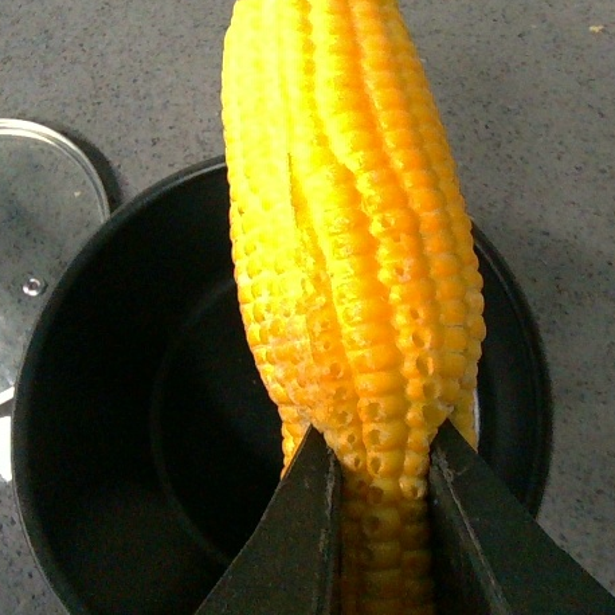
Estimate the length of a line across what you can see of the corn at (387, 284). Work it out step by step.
Physical span ≈ 4.3 cm
Edge pixels: (242, 315), (477, 266)
Apparent span = √((477 − 242)² + (315 − 266)²) = 240 px
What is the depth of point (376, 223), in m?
0.087
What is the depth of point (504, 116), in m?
0.270
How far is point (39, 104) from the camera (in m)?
0.309
